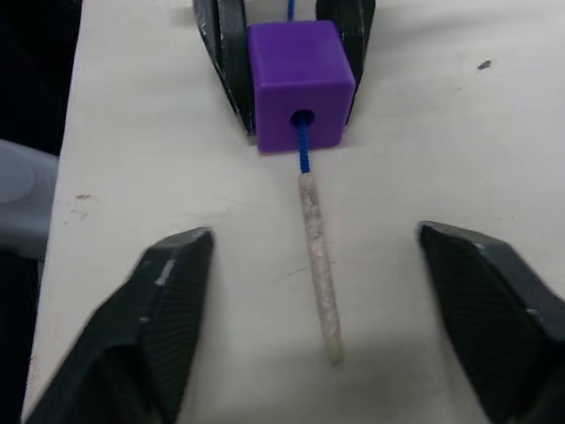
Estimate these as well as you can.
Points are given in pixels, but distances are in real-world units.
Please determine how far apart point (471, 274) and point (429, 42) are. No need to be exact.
5 inches
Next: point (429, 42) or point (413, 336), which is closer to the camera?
Point (413, 336)
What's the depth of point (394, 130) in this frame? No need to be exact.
5 inches
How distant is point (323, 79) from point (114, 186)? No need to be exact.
3 inches
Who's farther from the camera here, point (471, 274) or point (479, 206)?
Point (479, 206)
